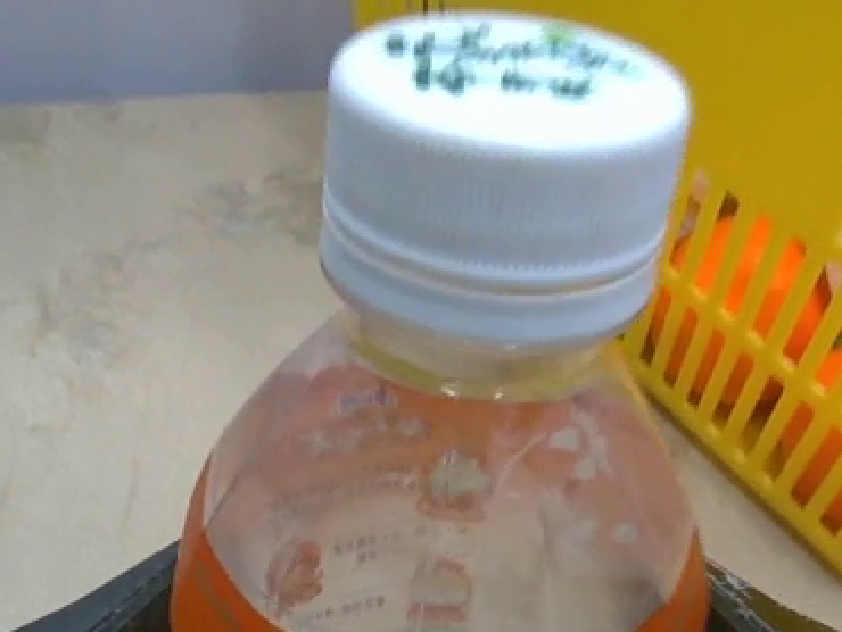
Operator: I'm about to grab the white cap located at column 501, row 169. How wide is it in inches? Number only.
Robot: 1.3
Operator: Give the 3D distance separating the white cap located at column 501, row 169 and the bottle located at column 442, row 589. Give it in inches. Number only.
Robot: 1.6
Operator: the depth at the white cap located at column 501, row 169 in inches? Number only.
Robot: 3.0
